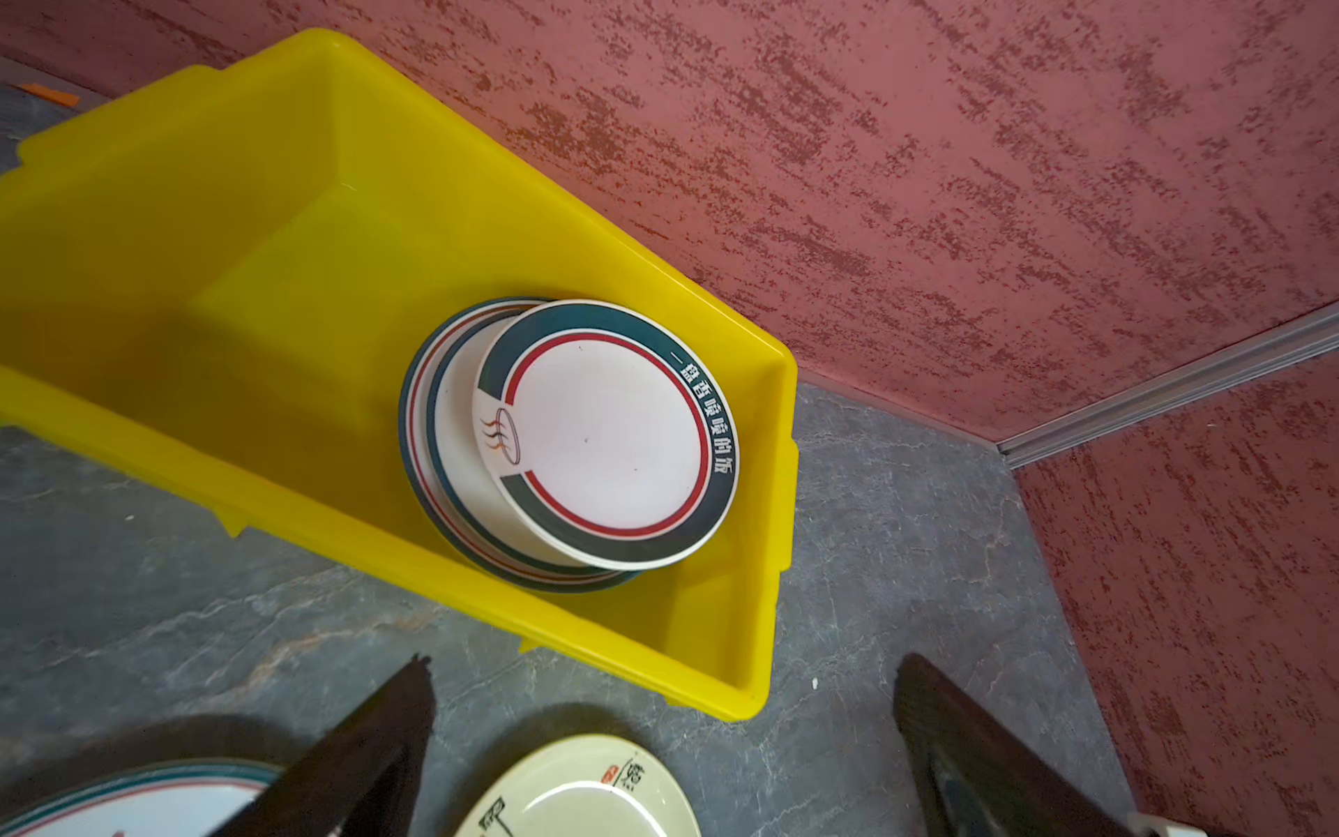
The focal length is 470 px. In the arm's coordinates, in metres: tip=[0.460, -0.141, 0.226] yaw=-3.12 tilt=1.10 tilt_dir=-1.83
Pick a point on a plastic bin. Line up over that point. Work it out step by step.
Plastic bin: at (144, 217)
Where the gripper would land: (465, 717)
Gap right in the image ≈ -0.189 m
Gap up in the image ≈ 0.179 m
Image right, in the arm's axes = (cos(yaw), sin(yaw)) = (cos(-3.12), sin(-3.12)) = (-1.000, -0.022)
Image up, in the arm's axes = (-sin(yaw), cos(yaw)) = (0.022, -1.000)
Move = gap right * image right + gap up * image up = -0.189 * (-1.000, -0.022) + 0.179 * (0.022, -1.000) = (0.193, -0.175) m
Goal = tip + move = (0.460, -0.141) + (0.193, -0.175) = (0.653, -0.316) m
Length of the move = sqrt(0.193^2 + (-0.175)^2) = 0.261 m
Lined up before moving (within 0.02 m)? 0.261 >= 0.02, so no
